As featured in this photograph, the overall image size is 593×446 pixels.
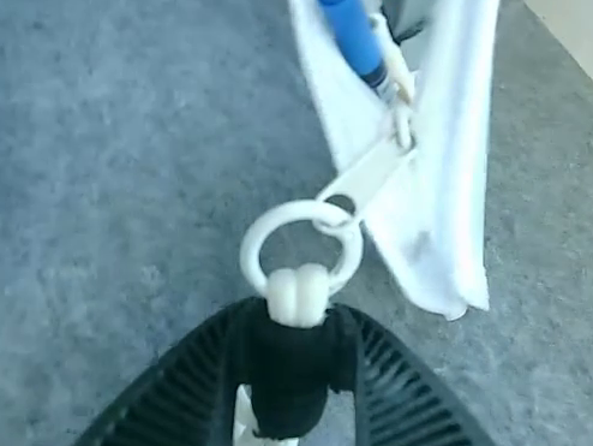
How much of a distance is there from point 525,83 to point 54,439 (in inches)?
14.06

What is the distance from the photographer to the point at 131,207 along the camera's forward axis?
0.23 m

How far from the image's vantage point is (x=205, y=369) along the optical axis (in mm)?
99

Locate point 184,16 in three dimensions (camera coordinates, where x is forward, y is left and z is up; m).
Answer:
(0.297, 0.061, 0.112)

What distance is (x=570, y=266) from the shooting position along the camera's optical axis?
30.0 cm

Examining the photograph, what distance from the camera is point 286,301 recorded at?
11.1cm

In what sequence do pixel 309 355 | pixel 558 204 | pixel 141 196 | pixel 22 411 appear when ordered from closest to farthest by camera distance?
pixel 309 355 → pixel 22 411 → pixel 141 196 → pixel 558 204

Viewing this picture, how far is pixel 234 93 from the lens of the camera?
0.923ft

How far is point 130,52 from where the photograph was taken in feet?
0.89

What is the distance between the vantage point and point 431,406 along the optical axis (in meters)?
0.09

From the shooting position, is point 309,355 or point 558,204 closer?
point 309,355

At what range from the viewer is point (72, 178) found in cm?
22.9

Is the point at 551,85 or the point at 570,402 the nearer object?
the point at 570,402

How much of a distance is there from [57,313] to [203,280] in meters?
0.05

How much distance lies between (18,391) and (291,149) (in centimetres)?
15.7

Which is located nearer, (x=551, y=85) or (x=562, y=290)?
(x=562, y=290)

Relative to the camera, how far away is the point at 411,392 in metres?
0.09

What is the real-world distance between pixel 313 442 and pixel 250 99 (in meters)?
0.17

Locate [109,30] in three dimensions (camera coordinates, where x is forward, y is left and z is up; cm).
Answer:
(27.5, 9.3, 9.6)

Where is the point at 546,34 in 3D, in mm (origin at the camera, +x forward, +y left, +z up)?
(429, -204, 154)

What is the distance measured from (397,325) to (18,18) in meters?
0.23

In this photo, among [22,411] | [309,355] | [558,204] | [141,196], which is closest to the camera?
[309,355]

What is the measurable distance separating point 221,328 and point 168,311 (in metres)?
0.11
